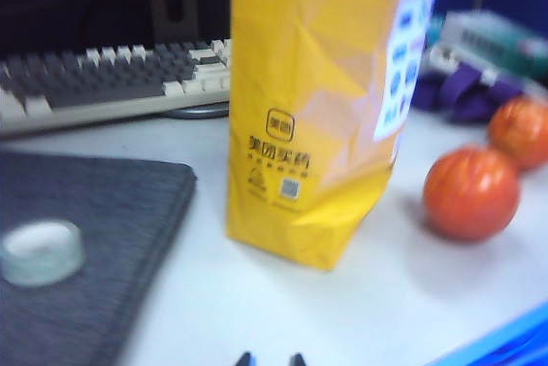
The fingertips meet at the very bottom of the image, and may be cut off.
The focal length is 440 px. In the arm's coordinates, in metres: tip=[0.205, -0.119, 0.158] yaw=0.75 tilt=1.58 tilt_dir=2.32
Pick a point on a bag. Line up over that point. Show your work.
Bag: at (330, 24)
Spot straight below the gripper: below the image
Gap right in the image ≈ 0.015 m
Gap up in the image ≈ 0.189 m
Image right, in the arm's axes = (cos(yaw), sin(yaw)) = (cos(0.75), sin(0.75)) = (0.732, 0.682)
Image up, in the arm's axes = (-sin(yaw), cos(yaw)) = (-0.682, 0.732)
Move = gap right × image right + gap up × image up = 0.015 × (0.732, 0.682) + 0.189 × (-0.682, 0.732) = (-0.118, 0.149) m
Goal = tip + move = (0.205, -0.119) + (-0.118, 0.149) = (0.087, 0.030) m
Length of the move = √((-0.118)² + 0.149²) = 0.190 m
Already lined up (within 0.02 m)? 0.190 ≥ 0.02, so no
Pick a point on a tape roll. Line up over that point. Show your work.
Tape roll: at (41, 252)
Spot straight below the gripper: below the image
Gap right in the image ≈ -0.161 m
Gap up in the image ≈ 0.154 m
Image right, in the arm's axes = (cos(yaw), sin(yaw)) = (cos(0.75), sin(0.75)) = (0.732, 0.682)
Image up, in the arm's axes = (-sin(yaw), cos(yaw)) = (-0.682, 0.732)
Move = gap right × image right + gap up × image up = -0.161 × (0.732, 0.682) + 0.154 × (-0.682, 0.732) = (-0.223, 0.003) m
Goal = tip + move = (0.205, -0.119) + (-0.223, 0.003) = (-0.018, -0.116) m
Length of the move = √((-0.223)² + 0.003²) = 0.223 m
Already lined up (within 0.02 m)? 0.223 ≥ 0.02, so no
